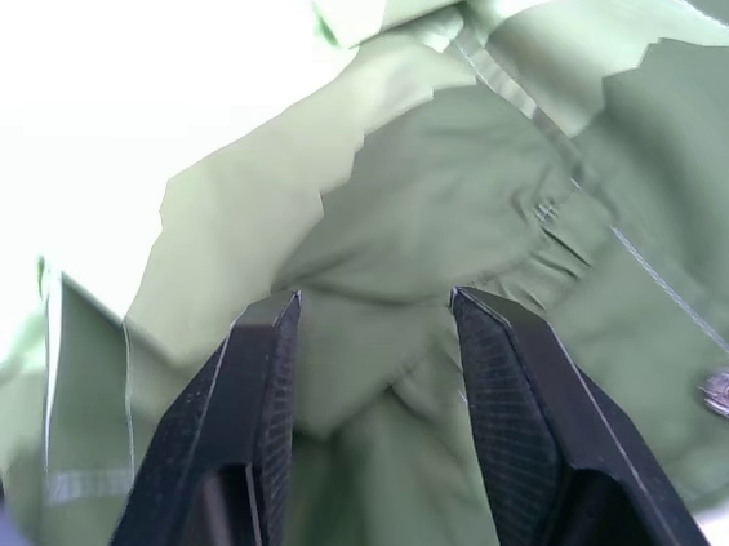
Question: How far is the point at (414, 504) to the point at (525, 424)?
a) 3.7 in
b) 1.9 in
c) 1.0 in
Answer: b)

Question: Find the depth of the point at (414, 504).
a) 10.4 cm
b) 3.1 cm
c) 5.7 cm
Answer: a)

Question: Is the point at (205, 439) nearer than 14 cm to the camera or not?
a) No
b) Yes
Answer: b)

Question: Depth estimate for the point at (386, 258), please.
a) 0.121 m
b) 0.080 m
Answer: a)

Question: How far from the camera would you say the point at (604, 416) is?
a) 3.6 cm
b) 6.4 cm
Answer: b)

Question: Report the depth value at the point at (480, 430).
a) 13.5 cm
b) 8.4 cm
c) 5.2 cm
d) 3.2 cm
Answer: b)

